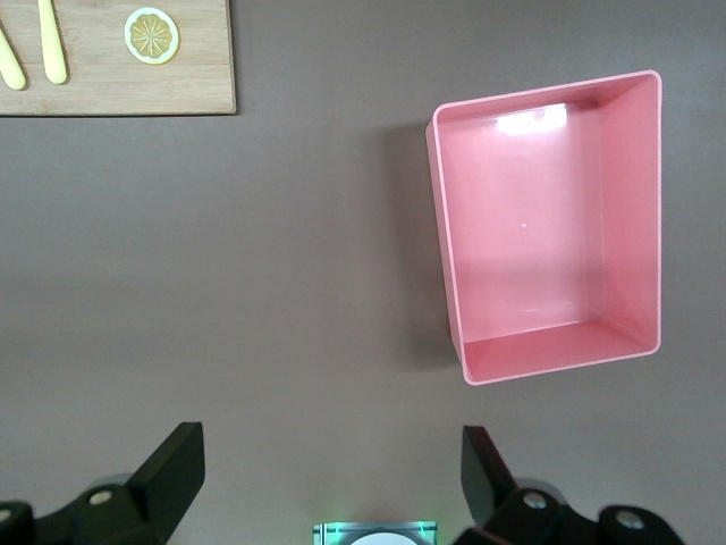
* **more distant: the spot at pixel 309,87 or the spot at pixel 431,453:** spot at pixel 431,453
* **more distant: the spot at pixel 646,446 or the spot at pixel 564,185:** spot at pixel 646,446
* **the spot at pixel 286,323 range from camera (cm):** 59.8
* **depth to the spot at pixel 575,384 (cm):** 63.8
